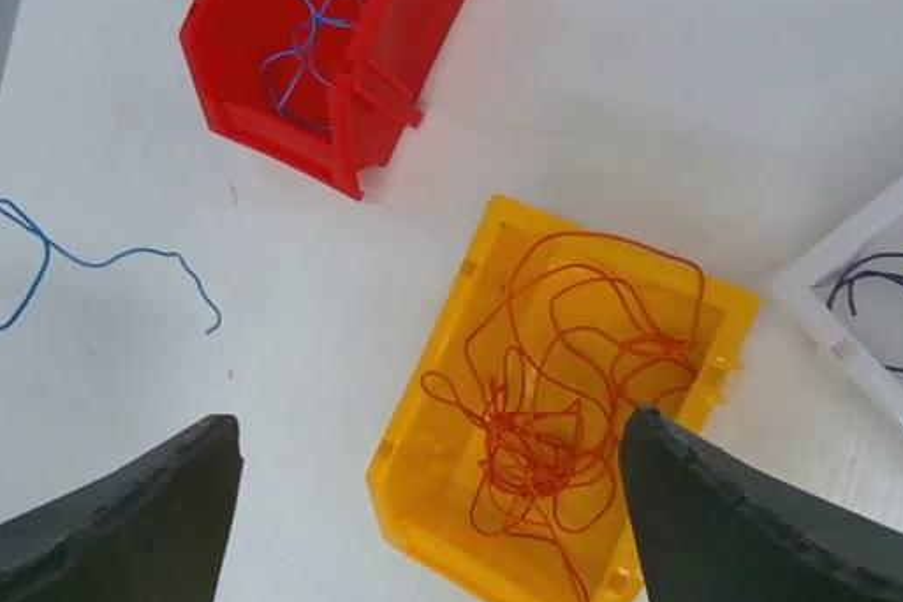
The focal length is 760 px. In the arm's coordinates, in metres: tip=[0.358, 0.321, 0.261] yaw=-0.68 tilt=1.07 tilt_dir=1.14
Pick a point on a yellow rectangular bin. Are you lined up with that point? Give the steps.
Yellow rectangular bin: at (426, 476)
Where the gripper would land if lowered vertically: (632, 422)
Gap right in the image ≈ -0.096 m
Gap up in the image ≈ -0.025 m
Image right, in the arm's axes = (cos(yaw), sin(yaw)) = (cos(-0.68), sin(-0.68)) = (0.778, -0.629)
Image up, in the arm's axes = (-sin(yaw), cos(yaw)) = (0.629, 0.778)
Move = gap right * image right + gap up * image up = -0.096 * (0.778, -0.629) + (-0.025) * (0.629, 0.778) = (-0.090, 0.041) m
Goal = tip + move = (0.358, 0.321) + (-0.090, 0.041) = (0.268, 0.362) m
Distance to move = sqrt((-0.090)^2 + 0.041^2) = 0.099 m
Lined up (within 0.02 m)? 0.099 >= 0.02, so no
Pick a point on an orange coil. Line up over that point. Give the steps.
Orange coil: at (546, 414)
Where the gripper would land if lowered vertically: (632, 422)
Gap right in the image ≈ -0.041 m
Gap up in the image ≈ 0.005 m
Image right, in the arm's axes = (cos(yaw), sin(yaw)) = (cos(-0.68), sin(-0.68)) = (0.778, -0.629)
Image up, in the arm's axes = (-sin(yaw), cos(yaw)) = (0.629, 0.778)
Move = gap right * image right + gap up * image up = -0.041 * (0.778, -0.629) + 0.005 * (0.629, 0.778) = (-0.029, 0.030) m
Goal = tip + move = (0.358, 0.321) + (-0.029, 0.030) = (0.329, 0.351) m
Distance to move = sqrt((-0.029)^2 + 0.030^2) = 0.042 m
Lined up before moving (within 0.02 m)? 0.042 >= 0.02, so no
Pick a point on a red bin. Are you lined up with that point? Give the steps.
Red bin: at (389, 27)
Where the gripper would land if lowered vertically: (632, 422)
Gap right in the image ≈ -0.099 m
Gap up in the image ≈ 0.197 m
Image right, in the arm's axes = (cos(yaw), sin(yaw)) = (cos(-0.68), sin(-0.68)) = (0.778, -0.629)
Image up, in the arm's axes = (-sin(yaw), cos(yaw)) = (0.629, 0.778)
Move = gap right * image right + gap up * image up = -0.099 * (0.778, -0.629) + 0.197 * (0.629, 0.778) = (0.047, 0.216) m
Goal = tip + move = (0.358, 0.321) + (0.047, 0.216) = (0.405, 0.537) m
Distance to move = sqrt(0.047^2 + 0.216^2) = 0.221 m
Lined up (within 0.02 m)? 0.221 >= 0.02, so no
